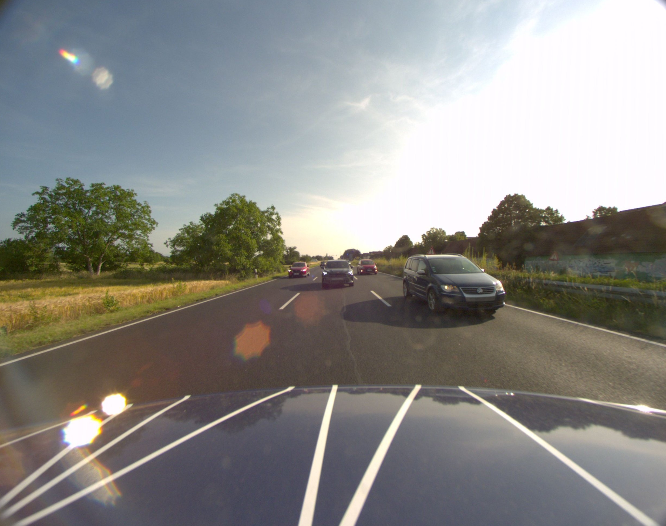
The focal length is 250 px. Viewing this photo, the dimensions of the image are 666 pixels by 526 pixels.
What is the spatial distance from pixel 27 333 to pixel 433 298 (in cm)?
1244

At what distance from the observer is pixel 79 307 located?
9171 mm

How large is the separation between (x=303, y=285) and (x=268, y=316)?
9.36m

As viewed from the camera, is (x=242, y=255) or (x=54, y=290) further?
(x=242, y=255)

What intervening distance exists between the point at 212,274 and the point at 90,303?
19129 mm

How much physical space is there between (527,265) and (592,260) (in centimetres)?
857

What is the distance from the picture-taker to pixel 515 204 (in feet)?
114

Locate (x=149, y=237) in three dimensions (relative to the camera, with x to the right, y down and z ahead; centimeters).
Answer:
(-2356, -330, 3175)

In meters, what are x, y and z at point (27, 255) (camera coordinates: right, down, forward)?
(-31.39, -0.75, 25.53)

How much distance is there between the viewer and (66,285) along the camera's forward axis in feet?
63.5

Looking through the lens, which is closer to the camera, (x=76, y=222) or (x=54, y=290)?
(x=54, y=290)

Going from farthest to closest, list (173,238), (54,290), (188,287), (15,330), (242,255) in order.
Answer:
(173,238), (242,255), (54,290), (188,287), (15,330)

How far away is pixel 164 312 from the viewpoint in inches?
343

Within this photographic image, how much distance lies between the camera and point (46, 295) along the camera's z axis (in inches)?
611

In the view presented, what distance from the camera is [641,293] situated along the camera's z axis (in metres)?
5.42

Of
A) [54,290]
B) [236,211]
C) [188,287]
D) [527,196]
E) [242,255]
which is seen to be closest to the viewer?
[188,287]

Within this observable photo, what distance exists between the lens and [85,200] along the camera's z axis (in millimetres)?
25029

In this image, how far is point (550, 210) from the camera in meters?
35.6

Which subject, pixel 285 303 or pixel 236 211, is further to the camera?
pixel 236 211

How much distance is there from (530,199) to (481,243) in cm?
847

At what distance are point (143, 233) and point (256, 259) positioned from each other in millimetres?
13653

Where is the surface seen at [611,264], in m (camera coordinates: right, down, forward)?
(26.35, 0.14, 22.99)

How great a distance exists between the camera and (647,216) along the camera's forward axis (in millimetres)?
22058
